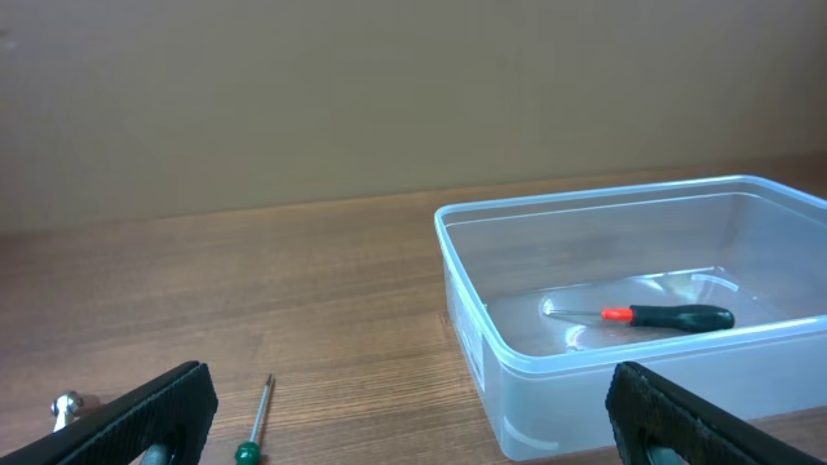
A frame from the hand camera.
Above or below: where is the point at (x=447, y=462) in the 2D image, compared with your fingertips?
Below.
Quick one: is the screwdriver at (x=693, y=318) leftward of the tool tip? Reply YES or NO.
NO.
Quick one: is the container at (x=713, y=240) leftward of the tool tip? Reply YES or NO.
NO.
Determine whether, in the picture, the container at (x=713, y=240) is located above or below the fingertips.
Above.
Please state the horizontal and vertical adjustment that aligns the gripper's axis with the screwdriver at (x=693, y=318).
Right: 8.9 in; down: 5.5 in.
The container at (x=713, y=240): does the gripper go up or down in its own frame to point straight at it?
Down.
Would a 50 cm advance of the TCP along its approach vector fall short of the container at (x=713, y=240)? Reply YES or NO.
NO.
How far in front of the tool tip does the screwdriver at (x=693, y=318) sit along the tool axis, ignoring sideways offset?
8.0 in.
